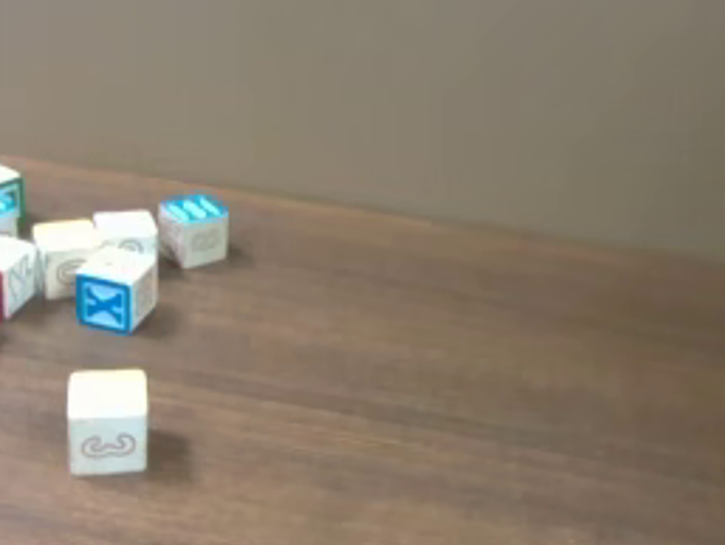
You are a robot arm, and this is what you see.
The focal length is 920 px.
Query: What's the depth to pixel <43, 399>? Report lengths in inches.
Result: Around 16.5 inches
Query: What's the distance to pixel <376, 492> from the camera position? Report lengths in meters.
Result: Around 0.387 meters
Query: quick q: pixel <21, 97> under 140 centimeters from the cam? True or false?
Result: True
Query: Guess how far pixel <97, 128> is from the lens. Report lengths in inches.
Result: Around 25.4 inches
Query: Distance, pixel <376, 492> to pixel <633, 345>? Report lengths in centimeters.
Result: Around 20.4 centimeters
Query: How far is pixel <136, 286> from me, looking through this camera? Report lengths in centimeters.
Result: Around 46.4 centimeters
